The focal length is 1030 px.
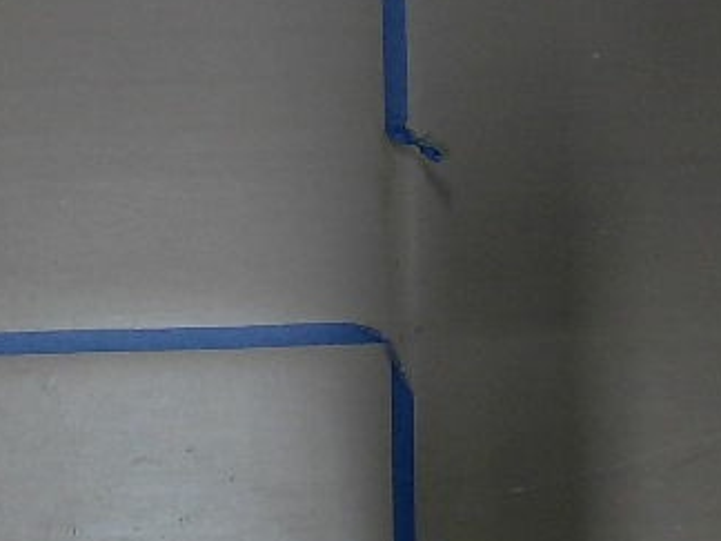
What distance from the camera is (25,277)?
45.4cm

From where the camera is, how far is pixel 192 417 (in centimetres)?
45.9

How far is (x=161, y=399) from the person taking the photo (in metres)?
0.46

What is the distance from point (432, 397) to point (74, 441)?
0.16 m

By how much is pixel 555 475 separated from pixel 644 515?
0.149ft

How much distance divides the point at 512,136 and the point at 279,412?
0.16 m

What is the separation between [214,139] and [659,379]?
22.4cm

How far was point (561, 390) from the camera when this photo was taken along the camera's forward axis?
462 mm

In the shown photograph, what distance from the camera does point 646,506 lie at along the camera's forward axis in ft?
1.53

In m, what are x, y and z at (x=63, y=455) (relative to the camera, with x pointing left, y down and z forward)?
(0.134, 0.083, 0.458)

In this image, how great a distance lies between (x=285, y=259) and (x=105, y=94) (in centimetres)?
10.4

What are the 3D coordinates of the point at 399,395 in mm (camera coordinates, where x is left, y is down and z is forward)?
(-17, 56, 460)

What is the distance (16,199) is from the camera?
17.78 inches

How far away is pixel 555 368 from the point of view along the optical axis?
46.1cm

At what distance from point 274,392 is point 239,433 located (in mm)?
24

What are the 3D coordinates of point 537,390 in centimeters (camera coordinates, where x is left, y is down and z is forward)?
(-7.9, 5.4, 46.2)

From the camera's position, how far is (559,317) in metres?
0.46

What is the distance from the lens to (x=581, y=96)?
1.492 ft
